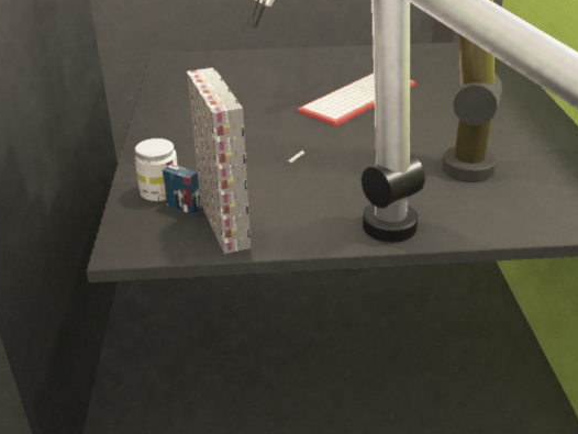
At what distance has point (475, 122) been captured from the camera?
4.858 ft

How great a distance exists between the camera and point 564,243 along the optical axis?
1.347m

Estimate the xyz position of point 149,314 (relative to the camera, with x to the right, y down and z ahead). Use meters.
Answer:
(-0.443, 0.312, 2.242)

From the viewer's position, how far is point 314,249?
1343 millimetres

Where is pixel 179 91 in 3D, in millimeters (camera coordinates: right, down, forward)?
(-311, -356, 2006)

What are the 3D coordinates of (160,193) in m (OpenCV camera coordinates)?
(-0.270, -0.049, 1.485)

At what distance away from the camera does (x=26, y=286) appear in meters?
1.467

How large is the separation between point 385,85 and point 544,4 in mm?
978

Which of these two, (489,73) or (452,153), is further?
(452,153)

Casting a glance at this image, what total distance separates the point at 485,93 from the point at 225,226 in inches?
23.74

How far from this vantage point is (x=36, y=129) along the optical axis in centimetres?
159.0

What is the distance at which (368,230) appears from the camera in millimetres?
1368

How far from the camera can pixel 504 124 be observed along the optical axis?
1793mm

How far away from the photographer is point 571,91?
3.085 feet

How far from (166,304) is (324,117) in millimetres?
867

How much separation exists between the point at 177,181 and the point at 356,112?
2.007ft

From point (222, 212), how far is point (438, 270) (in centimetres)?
130.5

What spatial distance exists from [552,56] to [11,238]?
3.407 feet

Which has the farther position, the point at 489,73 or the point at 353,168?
the point at 353,168

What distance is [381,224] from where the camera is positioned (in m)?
1.349
